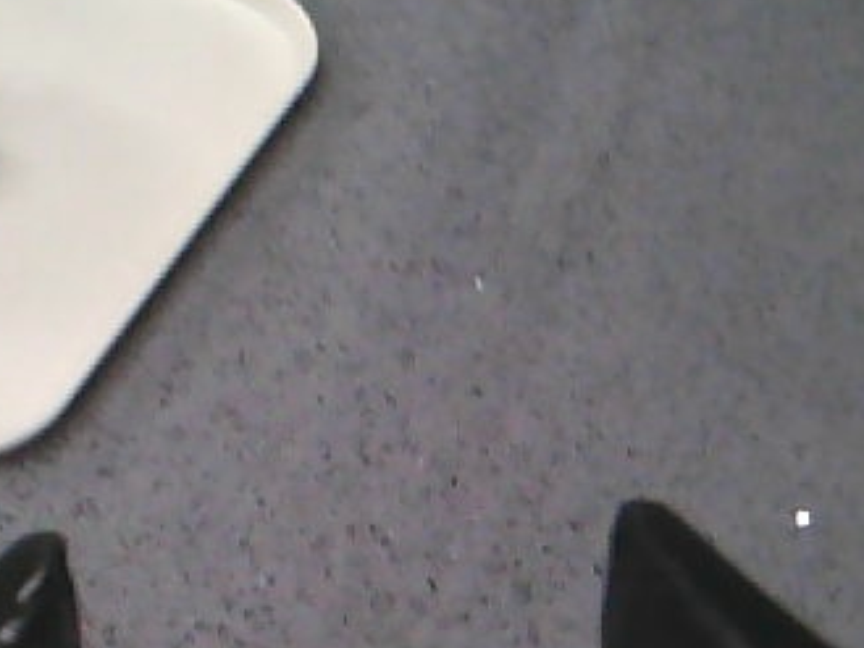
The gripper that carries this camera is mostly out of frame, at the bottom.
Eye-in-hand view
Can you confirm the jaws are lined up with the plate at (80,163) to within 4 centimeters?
No.
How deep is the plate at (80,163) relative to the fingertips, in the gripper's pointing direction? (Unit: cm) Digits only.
29.8
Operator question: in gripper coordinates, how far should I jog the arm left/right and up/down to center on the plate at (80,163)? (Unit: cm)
8.5 left; 4.4 down
